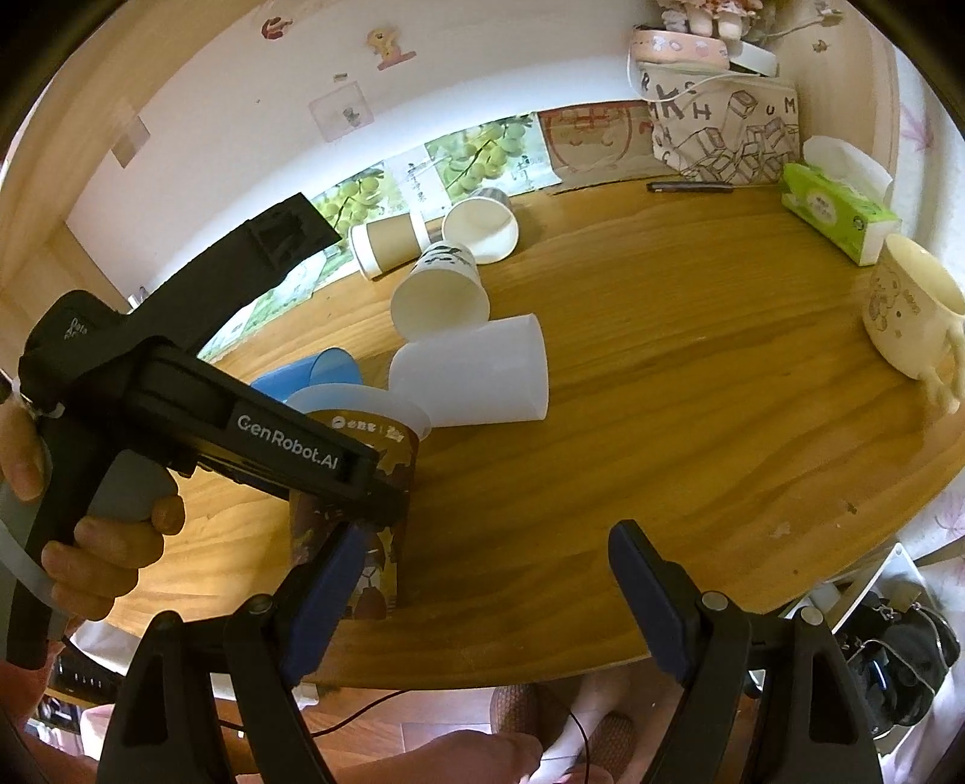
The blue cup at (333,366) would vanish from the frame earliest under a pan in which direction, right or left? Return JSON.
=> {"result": "right"}
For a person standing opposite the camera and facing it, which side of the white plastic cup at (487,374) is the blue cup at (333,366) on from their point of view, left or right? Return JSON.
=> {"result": "right"}
